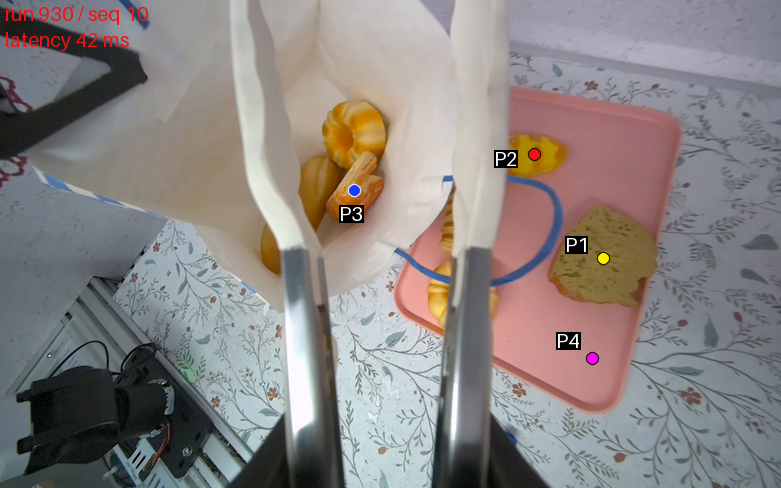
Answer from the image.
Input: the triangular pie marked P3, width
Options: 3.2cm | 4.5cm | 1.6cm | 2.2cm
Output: 4.5cm
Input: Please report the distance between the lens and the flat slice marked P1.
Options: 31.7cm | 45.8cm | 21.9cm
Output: 31.7cm
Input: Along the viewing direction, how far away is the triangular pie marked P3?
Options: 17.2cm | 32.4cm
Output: 32.4cm
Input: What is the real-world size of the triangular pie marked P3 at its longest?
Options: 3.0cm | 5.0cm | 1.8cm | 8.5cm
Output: 8.5cm
